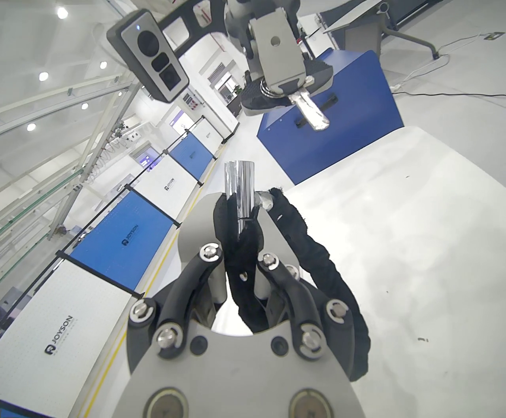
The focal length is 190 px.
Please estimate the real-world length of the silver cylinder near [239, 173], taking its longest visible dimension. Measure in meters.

0.047

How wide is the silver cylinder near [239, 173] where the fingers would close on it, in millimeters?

17

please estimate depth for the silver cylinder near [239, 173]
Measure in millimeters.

122

